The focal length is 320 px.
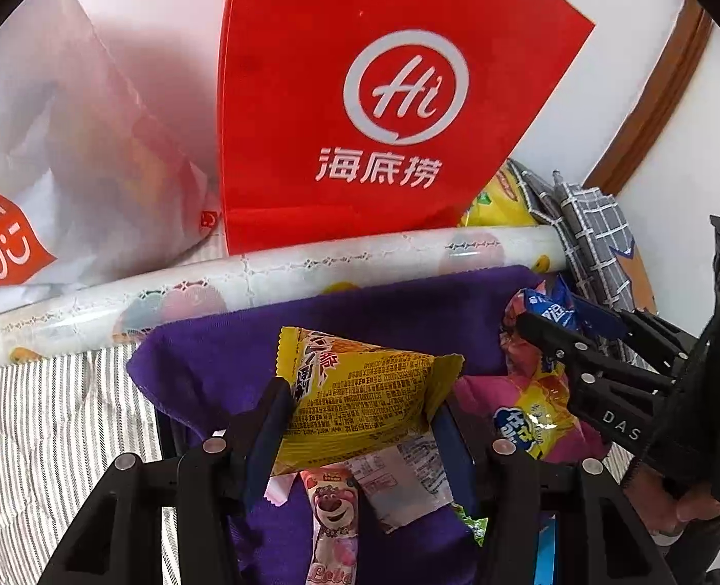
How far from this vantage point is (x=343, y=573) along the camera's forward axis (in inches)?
4.45

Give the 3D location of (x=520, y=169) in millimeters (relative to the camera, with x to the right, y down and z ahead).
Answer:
(227, -176, 381)

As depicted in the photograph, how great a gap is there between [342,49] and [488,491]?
19.8 centimetres

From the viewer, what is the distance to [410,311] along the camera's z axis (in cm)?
24.3

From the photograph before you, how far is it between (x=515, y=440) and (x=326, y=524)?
0.135 m

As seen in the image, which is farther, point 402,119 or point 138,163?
point 402,119

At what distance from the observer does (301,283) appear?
0.200 meters

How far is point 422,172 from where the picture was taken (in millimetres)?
229

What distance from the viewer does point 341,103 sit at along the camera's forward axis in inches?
6.48

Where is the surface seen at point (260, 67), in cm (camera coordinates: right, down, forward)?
(-5.2, -11.9, 12.9)

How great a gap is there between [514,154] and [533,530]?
493 mm

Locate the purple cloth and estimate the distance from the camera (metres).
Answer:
(231,361), 0.186 metres

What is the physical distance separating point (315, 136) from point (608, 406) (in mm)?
214

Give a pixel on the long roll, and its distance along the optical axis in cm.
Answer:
[261, 274], 19.0 cm

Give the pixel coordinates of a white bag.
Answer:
[46,172]

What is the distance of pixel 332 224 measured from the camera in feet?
0.820

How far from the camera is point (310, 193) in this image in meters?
0.220

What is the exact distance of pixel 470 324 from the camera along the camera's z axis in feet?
0.857

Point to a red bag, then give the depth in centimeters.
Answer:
[379,110], 17.5 centimeters

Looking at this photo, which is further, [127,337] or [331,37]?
[127,337]

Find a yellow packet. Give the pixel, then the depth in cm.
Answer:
(358, 402), 10.4 cm

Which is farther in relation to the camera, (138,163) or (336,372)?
(138,163)
